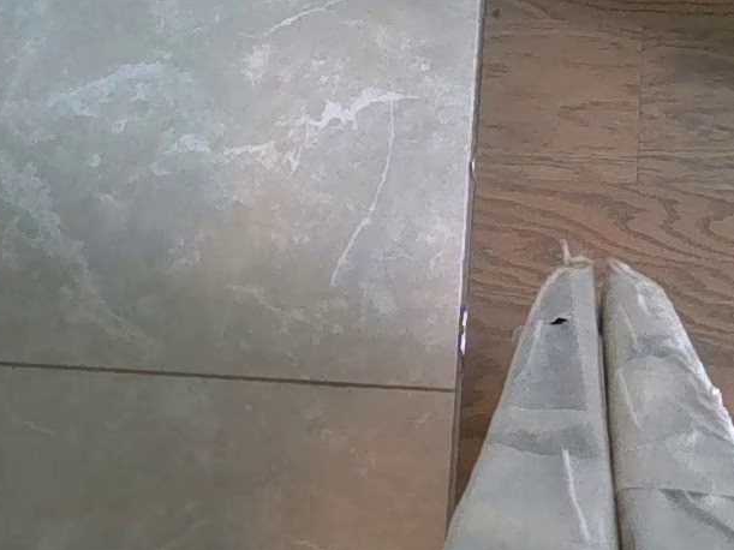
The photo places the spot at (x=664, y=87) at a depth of 23.7 in.
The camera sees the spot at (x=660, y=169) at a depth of 23.4 in.
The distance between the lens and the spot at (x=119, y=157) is 25.8 in.
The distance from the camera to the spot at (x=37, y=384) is 24.9 in.
